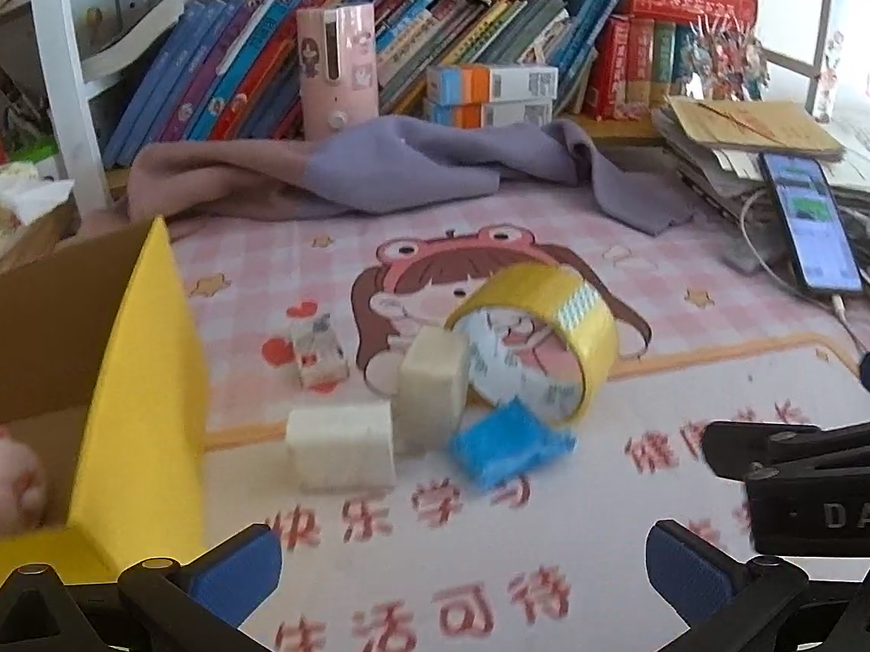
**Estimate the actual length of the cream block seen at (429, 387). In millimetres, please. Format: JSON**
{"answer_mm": 66}

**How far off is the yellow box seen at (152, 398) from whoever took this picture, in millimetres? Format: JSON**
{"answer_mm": 227}

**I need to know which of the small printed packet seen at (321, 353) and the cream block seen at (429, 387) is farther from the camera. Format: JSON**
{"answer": "small printed packet"}

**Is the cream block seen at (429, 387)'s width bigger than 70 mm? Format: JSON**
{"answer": false}

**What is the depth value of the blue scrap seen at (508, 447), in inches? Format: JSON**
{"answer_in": 11.6}

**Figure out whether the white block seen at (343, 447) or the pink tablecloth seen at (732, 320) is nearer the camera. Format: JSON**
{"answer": "white block"}

